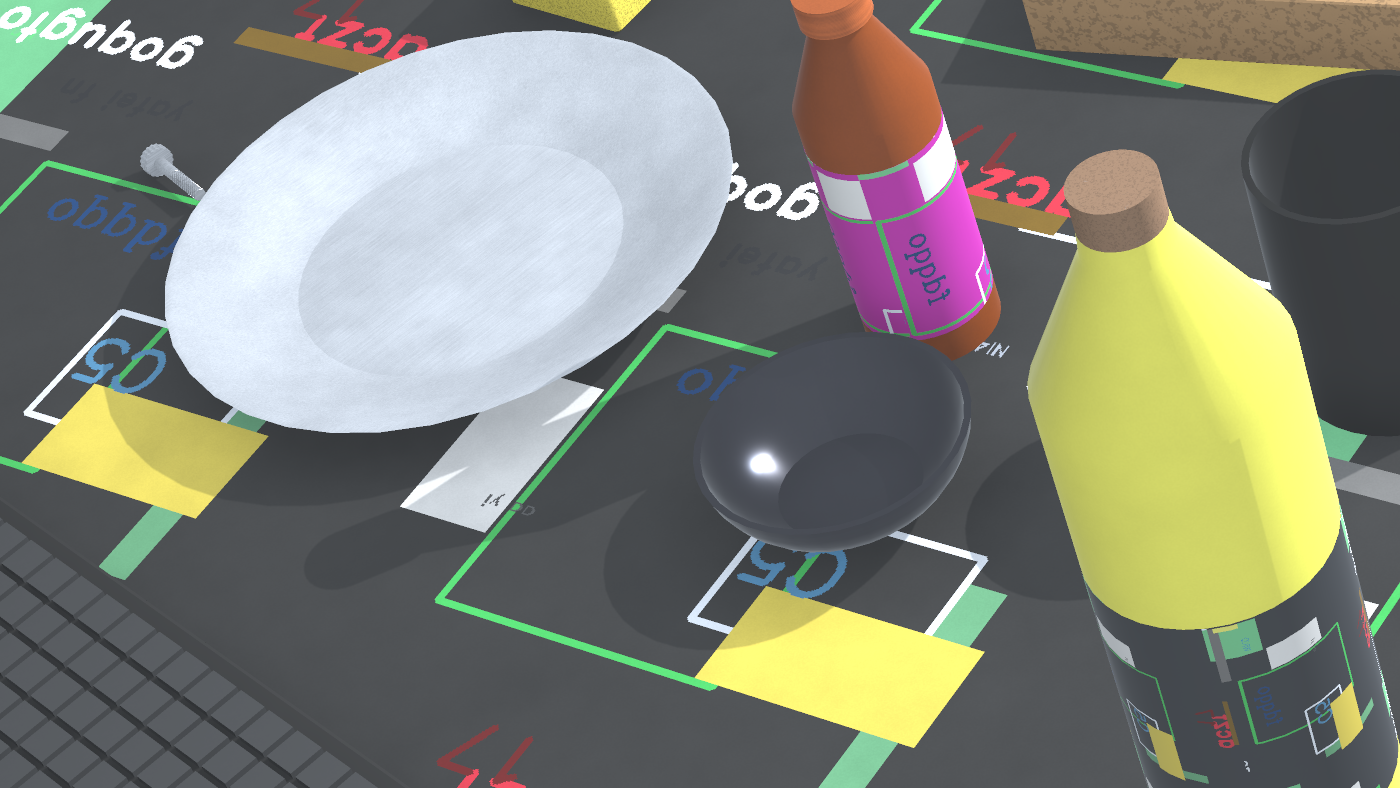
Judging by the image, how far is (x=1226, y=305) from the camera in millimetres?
1396

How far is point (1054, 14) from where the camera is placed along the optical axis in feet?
6.30

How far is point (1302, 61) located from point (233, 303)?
1.550 ft

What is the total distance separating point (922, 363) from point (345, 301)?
296 mm

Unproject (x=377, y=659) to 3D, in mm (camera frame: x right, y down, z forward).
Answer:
(-128, 106, 1775)

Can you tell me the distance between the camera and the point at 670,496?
1.80 m

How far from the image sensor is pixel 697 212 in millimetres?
1894

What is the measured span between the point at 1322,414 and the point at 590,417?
0.31 m

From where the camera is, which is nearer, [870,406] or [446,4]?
[870,406]

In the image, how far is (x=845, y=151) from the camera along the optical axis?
173.8 cm

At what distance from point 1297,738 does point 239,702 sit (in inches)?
18.28

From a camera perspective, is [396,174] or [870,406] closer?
[870,406]

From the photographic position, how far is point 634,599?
5.772ft

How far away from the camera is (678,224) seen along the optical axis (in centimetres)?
189.8

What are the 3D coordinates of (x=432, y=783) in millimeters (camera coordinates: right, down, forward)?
(-103, 150, 1716)

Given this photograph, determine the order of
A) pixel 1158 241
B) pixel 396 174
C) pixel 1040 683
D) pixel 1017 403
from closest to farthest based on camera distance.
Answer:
1. pixel 1158 241
2. pixel 1040 683
3. pixel 1017 403
4. pixel 396 174

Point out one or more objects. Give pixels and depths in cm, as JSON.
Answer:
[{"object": "bowl", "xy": [834, 441], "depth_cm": 178.9}]

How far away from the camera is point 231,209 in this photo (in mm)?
1984
